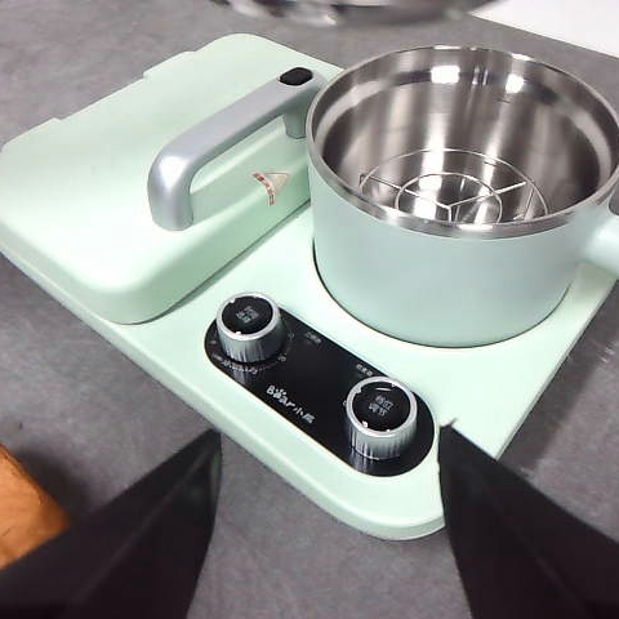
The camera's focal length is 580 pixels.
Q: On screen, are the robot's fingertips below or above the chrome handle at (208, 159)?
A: below
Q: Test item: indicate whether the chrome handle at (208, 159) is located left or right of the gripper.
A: left
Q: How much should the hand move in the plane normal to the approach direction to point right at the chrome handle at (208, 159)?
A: left by 6.4 centimetres, up by 3.4 centimetres
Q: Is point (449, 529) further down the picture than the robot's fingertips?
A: yes
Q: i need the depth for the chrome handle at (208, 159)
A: 31.0 centimetres
